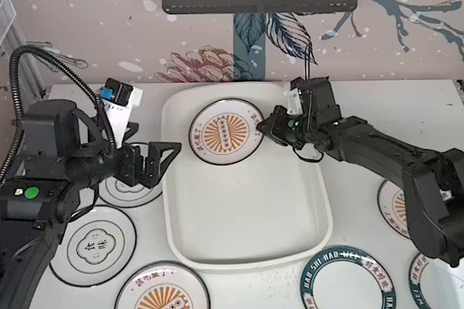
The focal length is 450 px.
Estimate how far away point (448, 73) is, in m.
1.240
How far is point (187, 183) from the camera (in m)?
1.038
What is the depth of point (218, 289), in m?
0.886
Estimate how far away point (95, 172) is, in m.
0.616
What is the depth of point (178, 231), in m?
0.938
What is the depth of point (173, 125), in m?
1.123
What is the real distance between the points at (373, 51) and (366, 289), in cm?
62.1
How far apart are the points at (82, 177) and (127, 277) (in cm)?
36.5
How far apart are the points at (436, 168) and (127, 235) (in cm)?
62.3
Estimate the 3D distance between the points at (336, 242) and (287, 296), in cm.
15.9
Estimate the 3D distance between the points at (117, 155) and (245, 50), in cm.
63.6
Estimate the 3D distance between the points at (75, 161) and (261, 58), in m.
0.715
